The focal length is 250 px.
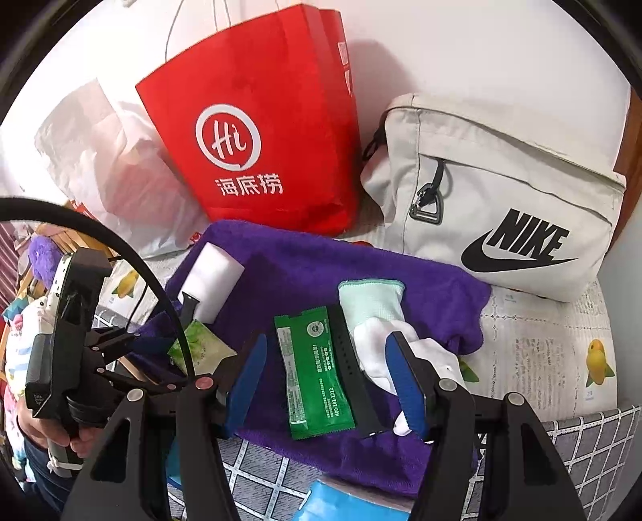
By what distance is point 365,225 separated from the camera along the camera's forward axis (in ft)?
1.094

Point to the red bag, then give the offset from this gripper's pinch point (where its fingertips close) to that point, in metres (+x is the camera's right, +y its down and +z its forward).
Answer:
(261, 140), offset (-0.066, -0.169, 0.088)

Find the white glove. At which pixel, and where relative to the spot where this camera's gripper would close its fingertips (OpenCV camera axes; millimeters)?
[385, 325], offset (48, 8, 68)

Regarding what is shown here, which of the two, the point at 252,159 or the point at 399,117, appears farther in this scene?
the point at 252,159

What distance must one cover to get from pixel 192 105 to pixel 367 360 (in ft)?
1.008

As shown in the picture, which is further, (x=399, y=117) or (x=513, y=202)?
(x=399, y=117)

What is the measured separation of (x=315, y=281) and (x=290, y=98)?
194mm

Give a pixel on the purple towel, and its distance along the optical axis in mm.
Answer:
(421, 281), 238 mm

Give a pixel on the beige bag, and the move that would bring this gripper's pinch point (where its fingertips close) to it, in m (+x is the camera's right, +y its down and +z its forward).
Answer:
(502, 221), offset (0.161, -0.084, 0.054)

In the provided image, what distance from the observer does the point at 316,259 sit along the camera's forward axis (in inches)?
11.23

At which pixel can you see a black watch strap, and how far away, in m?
(355,373), 0.202 m

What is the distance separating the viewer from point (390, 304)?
0.227 m

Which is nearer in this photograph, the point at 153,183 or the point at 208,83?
the point at 208,83

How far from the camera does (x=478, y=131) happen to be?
6.46 inches

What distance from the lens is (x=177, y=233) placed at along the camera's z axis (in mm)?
341

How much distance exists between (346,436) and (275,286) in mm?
182

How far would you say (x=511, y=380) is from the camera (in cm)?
17.7

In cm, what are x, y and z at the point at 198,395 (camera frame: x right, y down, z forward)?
(-4.1, 4.0, 6.5)

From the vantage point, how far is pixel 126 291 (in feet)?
1.100

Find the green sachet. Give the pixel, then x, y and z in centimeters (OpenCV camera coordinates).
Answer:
(315, 377), at (-1.0, 9.5, 21.1)

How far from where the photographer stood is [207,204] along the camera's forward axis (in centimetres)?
32.7

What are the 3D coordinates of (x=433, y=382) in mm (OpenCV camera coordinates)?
(37, 39, 74)

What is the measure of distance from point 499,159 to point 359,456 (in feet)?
0.914
